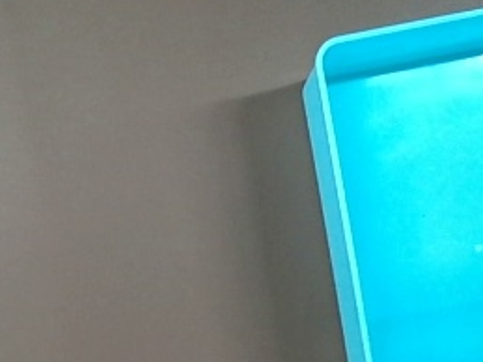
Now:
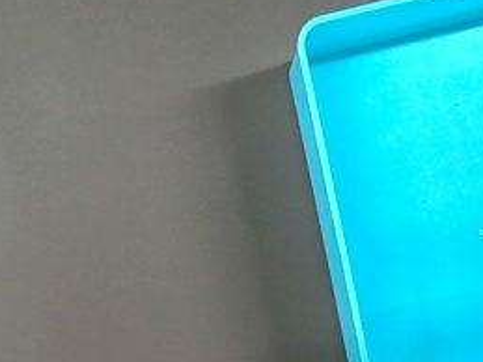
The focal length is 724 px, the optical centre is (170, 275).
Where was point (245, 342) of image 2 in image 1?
[252, 343]
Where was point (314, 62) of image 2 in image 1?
[330, 80]
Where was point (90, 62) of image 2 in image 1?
[118, 74]
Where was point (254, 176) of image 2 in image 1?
[267, 186]
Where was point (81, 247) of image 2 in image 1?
[101, 247]
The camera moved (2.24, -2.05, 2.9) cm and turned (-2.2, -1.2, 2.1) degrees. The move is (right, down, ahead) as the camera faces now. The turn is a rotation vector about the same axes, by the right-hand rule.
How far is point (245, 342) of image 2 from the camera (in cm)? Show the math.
Same point in image 1: (252, 343)
Lens distortion: small
Without the rotation = (252, 343) rotated by (2.2, 1.2, -2.1) degrees = (269, 312)
Parallax in y = 312 - 342 = -30 px
Pixels from centre = 312 - 275 = 37 px
Depth = (focal length * move down - pixels from centre * move ahead) / parallax = (724 * (-2.05) - 37 * 2.9) / (-30) = (-1484.2 - 107.3) / (-30) = -1591.5 / (-30) = 53.0 cm
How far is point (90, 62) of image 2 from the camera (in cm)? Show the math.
Same point in image 1: (118, 74)
Lens distortion: small
Without the rotation = (118, 74) rotated by (2.2, 1.2, -2.1) degrees = (125, 46)
Parallax in x = 125 - 90 = 35 px
Pixels from centre = 125 - 170 = -45 px
Depth = (focal length * move right - pixels from centre * move ahead) / parallax = (724 * 2.24 - (-45) * 2.9) / 35 = (1621.76 - (-130.5)) / 35 = 1752.26 / 35 = 50.1 cm
